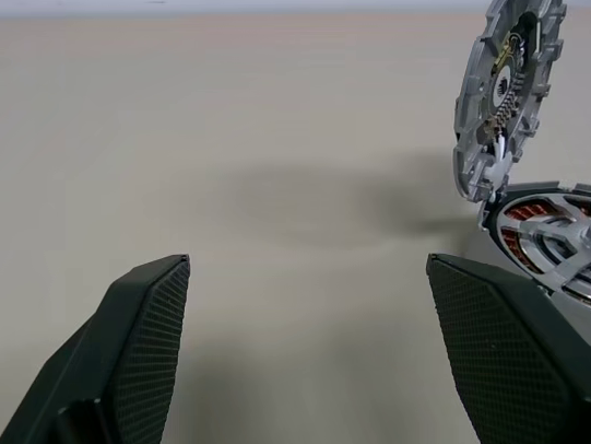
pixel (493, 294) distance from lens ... 77 millimeters
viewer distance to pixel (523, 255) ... 170 millimeters
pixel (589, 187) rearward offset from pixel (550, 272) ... 39 millimeters
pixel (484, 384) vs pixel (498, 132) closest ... Pixel (484, 384)
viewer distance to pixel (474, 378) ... 83 millimeters
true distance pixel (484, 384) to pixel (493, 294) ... 17 millimeters
